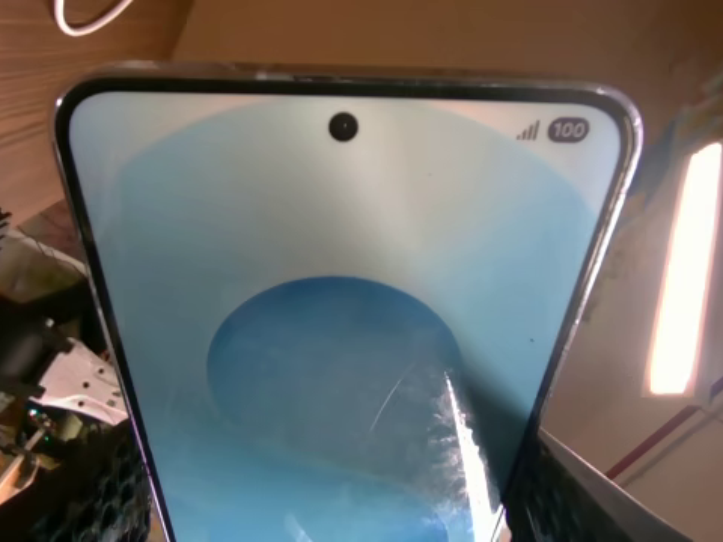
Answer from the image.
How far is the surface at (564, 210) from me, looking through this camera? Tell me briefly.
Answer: Estimated at 2.7 in.
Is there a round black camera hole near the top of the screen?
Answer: Yes, there is a round black camera hole near the top of the screen.
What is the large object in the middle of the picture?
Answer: It is a smartphone with its screen turned on.
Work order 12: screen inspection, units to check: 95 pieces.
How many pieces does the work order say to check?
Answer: The work order says to check 95 pieces.
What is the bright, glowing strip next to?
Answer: The bright strip is to the right of the phone.
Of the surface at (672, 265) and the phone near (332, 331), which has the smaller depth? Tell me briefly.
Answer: The phone near (332, 331), by the look of it.
